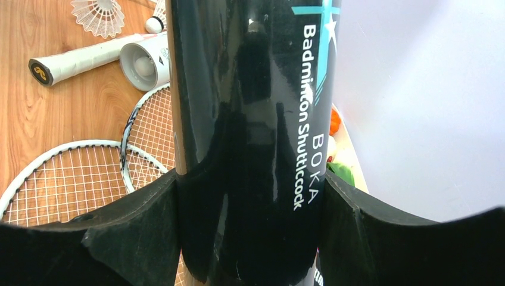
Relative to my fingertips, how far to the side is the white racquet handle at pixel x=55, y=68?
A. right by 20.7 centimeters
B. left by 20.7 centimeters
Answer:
B
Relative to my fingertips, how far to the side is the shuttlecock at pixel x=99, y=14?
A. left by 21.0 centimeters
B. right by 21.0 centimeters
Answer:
A
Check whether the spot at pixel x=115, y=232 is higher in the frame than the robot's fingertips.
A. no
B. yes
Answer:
A
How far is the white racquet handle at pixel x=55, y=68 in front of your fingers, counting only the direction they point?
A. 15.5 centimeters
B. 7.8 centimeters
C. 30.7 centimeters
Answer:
A
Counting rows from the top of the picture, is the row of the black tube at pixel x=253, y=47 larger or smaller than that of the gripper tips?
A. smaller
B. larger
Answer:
A
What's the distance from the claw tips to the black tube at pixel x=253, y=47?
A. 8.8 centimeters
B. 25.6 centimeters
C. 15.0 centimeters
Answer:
A
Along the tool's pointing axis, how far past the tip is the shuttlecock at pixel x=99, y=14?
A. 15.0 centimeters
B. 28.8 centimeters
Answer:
B
